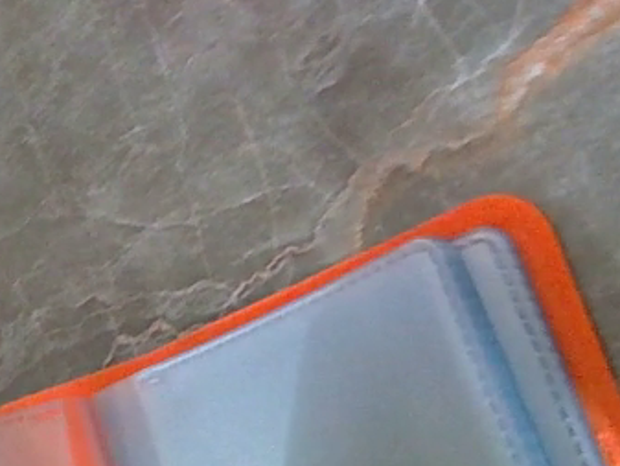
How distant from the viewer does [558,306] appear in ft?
0.27

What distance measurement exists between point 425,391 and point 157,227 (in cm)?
5.5

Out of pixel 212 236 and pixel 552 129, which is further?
pixel 212 236

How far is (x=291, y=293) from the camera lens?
0.342 feet

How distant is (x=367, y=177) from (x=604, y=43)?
34 mm

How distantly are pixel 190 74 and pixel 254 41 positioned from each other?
1.3 cm

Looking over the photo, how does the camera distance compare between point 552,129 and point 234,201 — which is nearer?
point 552,129

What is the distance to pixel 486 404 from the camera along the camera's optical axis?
0.08m

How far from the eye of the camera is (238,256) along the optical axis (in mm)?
111

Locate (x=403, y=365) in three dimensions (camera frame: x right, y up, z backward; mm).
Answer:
(12, -17, -89)

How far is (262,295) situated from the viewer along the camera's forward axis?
0.355 feet

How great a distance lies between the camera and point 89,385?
12.4cm

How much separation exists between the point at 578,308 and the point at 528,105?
0.03 meters

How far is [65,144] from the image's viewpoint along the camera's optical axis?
0.13 m

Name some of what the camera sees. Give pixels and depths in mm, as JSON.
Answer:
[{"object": "table", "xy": [120, 70], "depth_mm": 127}, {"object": "card holder", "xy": [304, 400], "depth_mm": 97}]

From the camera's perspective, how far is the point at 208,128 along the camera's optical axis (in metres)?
0.12

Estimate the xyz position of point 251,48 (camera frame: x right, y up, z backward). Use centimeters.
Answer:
(-0.9, 2.8, -11.2)
